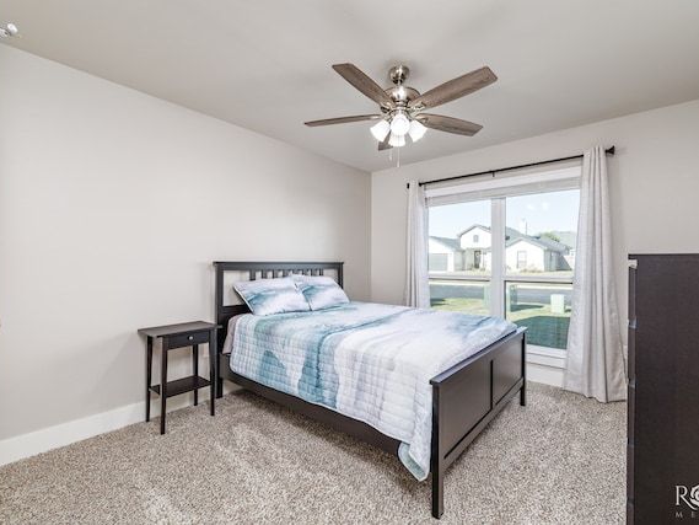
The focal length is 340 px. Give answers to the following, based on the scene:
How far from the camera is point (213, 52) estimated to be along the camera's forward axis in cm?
220

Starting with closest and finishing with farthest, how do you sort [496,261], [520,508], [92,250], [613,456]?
[520,508], [613,456], [92,250], [496,261]

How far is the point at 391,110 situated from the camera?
7.21ft

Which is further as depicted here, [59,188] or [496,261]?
[496,261]

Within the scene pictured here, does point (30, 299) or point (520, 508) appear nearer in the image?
point (520, 508)

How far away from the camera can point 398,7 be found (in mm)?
1763

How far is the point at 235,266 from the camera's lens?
128 inches

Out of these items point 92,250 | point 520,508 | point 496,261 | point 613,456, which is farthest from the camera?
point 496,261

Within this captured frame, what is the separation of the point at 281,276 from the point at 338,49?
2259 millimetres

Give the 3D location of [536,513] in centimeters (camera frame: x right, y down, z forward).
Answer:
(94, 125, 164)

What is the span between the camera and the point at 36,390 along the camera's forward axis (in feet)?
7.52

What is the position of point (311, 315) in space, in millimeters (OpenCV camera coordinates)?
(-333, 474, 3045)

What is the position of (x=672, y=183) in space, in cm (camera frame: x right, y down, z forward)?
(279, -68, 278)

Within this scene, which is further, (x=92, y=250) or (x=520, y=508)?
(x=92, y=250)

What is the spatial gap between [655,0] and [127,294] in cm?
377

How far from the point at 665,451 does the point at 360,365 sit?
136cm

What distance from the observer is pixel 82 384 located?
8.13 ft

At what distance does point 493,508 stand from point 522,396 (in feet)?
4.48

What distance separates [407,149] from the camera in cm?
392

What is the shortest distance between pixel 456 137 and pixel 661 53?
166cm

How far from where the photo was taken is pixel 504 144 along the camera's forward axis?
12.1 feet

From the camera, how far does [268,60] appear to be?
2272 millimetres

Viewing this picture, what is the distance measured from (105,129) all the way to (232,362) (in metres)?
2.04
